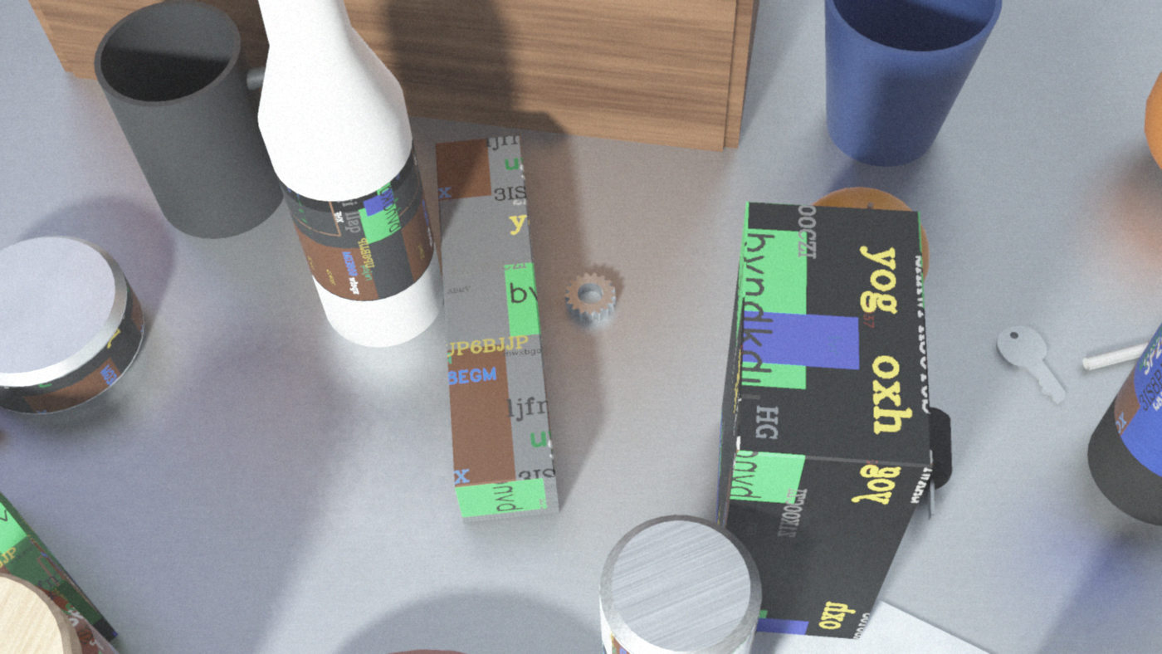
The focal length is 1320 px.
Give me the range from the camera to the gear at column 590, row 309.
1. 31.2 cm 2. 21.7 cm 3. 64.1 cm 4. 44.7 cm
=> 3
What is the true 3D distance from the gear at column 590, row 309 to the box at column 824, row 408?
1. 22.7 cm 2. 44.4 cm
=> 1
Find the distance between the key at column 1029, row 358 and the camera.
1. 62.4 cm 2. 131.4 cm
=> 1
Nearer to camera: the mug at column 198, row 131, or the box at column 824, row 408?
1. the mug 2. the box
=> 2
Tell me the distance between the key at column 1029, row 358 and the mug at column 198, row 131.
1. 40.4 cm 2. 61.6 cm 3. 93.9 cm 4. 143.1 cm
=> 1
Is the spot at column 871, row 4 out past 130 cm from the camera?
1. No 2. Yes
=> 1
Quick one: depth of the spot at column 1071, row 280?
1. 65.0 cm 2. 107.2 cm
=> 1
